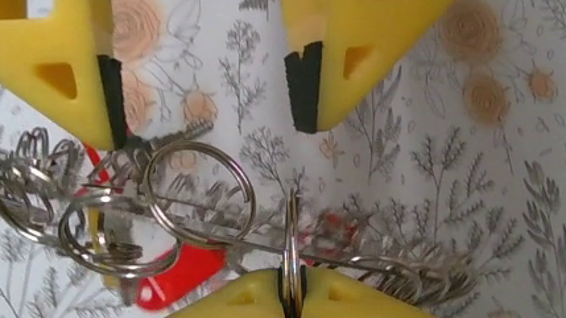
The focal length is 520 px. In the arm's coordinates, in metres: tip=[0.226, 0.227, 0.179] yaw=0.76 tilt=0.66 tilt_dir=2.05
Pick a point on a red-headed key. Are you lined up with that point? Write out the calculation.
Red-headed key: at (174, 276)
Going straight down, the gripper lands at: (218, 238)
Offset right in the image ≈ -0.019 m
Offset up in the image ≈ -0.017 m
Image right, in the arm's axes = (cos(yaw), sin(yaw)) = (cos(0.76), sin(0.76)) = (0.725, 0.689)
Image up, in the arm's axes = (-sin(yaw), cos(yaw)) = (-0.689, 0.725)
Move = offset right * image right + offset up * image up = -0.019 * (0.725, 0.689) + (-0.017) * (-0.689, 0.725) = (-0.002, -0.025) m
New position = tip + move = (0.226, 0.227) + (-0.002, -0.025) = (0.224, 0.202) m
Length of the move = sqrt((-0.002)^2 + (-0.025)^2) = 0.025 m
Lined up (within 0.02 m)? 0.025 >= 0.02, so no
